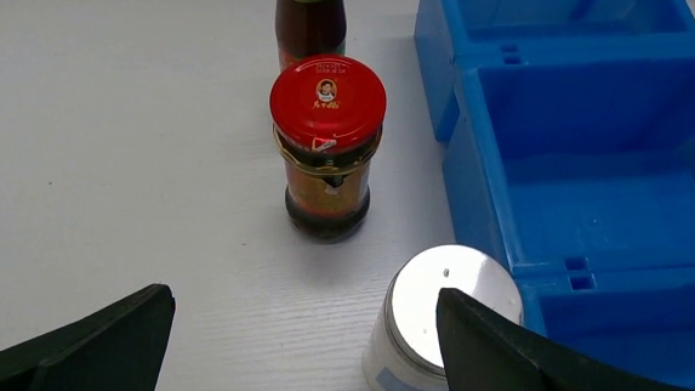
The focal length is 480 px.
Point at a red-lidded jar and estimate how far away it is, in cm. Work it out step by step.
Position in the image: (329, 98)
Endpoints: (279, 146), (377, 146)
Size in pixels = 377 - 279 = 98 px
Real size ≈ 5.8 cm
Distance from the camera = focal length × real size / size in pixels = 480 × 5.8 / 98 = 28.4 cm
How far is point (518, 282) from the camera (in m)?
0.245
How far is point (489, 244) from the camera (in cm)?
29.4
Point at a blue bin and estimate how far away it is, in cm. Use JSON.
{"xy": [499, 5], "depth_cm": 44.0}
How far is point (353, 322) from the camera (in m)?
0.353
